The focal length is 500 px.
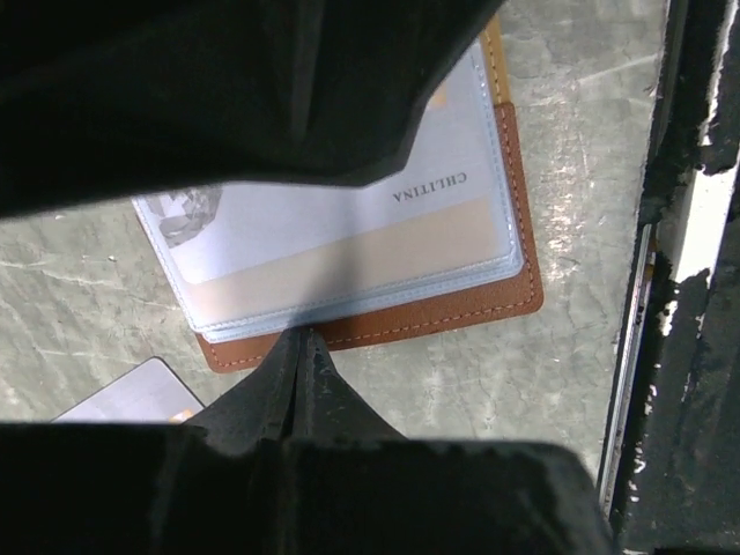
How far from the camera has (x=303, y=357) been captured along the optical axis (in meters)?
0.115

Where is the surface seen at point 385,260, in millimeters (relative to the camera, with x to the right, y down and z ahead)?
(4, -4, 133)

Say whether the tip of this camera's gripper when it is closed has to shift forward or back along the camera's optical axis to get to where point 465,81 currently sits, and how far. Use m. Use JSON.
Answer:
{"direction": "back", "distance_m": 0.034}

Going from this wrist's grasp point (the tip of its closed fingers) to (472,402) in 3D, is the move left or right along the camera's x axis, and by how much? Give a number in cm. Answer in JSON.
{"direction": "right", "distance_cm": 5.2}

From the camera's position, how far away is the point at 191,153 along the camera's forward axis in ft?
0.212

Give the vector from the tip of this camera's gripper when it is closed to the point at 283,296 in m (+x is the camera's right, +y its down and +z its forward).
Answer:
(-0.004, -0.013, -0.010)

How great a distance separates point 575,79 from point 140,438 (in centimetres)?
12.7

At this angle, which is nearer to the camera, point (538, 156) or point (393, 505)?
point (393, 505)

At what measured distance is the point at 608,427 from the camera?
0.543 feet

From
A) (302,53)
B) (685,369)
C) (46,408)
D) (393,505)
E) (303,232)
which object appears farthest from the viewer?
(46,408)

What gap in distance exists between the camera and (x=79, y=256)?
0.488 ft

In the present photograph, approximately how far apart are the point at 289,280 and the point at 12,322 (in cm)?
10.4

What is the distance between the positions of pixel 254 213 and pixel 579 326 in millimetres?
99

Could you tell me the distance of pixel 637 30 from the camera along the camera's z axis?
0.395ft

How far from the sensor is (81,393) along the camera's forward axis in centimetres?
17.0

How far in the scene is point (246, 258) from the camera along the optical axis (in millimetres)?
133

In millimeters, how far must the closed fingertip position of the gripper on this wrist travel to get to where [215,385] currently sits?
42

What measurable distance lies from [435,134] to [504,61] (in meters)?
0.026

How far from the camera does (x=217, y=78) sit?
5.7 cm

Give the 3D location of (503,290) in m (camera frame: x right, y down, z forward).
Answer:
(0.036, 0.004, 0.141)

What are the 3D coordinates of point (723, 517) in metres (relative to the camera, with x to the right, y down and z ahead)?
(0.116, 0.080, 0.175)

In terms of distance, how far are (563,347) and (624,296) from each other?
0.022 meters

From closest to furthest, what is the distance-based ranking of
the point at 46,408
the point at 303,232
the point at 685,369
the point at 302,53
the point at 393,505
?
the point at 393,505 < the point at 302,53 < the point at 303,232 < the point at 685,369 < the point at 46,408

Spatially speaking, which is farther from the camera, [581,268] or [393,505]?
[581,268]

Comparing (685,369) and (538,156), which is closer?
(538,156)

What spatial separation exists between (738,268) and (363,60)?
0.412 ft

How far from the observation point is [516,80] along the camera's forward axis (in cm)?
12.5
